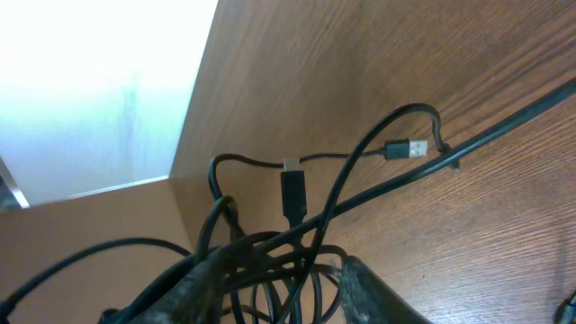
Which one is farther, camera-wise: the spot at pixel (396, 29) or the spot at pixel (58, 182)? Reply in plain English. For the spot at pixel (396, 29) versus the spot at pixel (58, 182), the deeper object is the spot at pixel (58, 182).
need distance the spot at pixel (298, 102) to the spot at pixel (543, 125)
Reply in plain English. The distance of the spot at pixel (298, 102) from the spot at pixel (543, 125) is about 24.2 centimetres.
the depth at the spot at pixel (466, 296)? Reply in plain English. In this image, the depth of the spot at pixel (466, 296) is roughly 23.9 centimetres.
